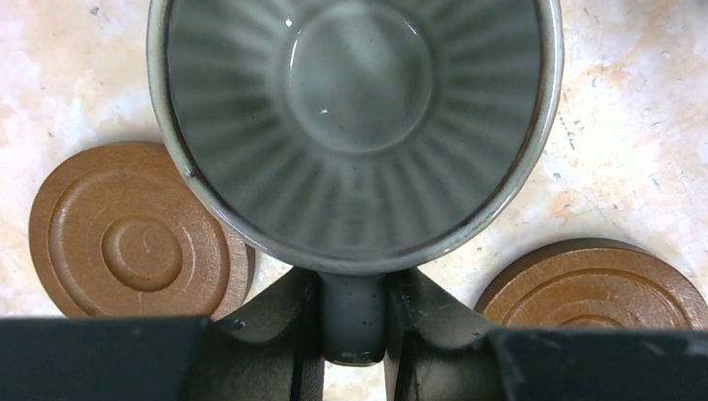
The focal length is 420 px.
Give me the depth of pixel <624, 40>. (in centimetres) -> 16.8 centimetres.
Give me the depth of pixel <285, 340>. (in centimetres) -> 6.2 centimetres.
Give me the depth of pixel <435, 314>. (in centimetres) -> 8.0 centimetres.
